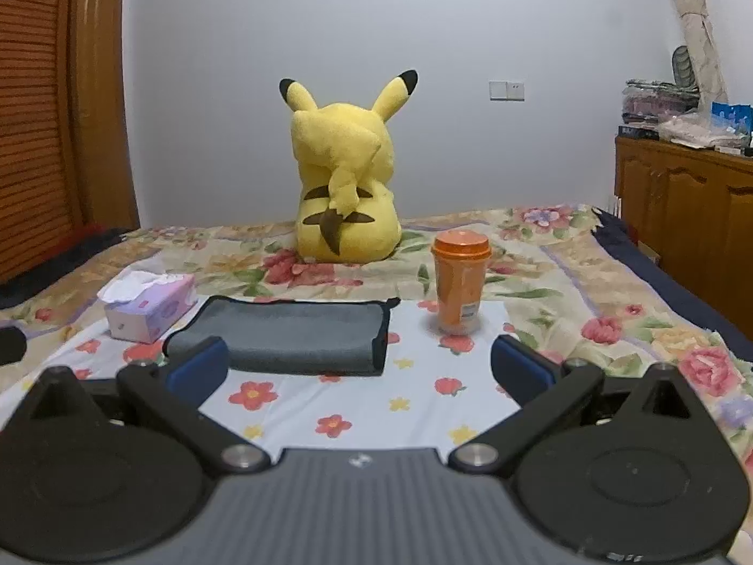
Input: Would the yellow plush toy need a longer hook than the orange-lidded jar to pull it in to the camera?
Output: yes
Input: If the orange-lidded jar were moved halfway toward the yellow plush toy, would it then be right of the yellow plush toy in the camera's view?
Output: yes
Input: Which would a tape measure from the camera show a smaller reading for, the yellow plush toy or the orange-lidded jar?
Output: the orange-lidded jar
Input: Would pulling the orange-lidded jar toward the yellow plush toy mean dragging it to the left in the image?
Output: yes
Input: If the photo were a map with north at the top, would the orange-lidded jar be north of the yellow plush toy?
Output: no
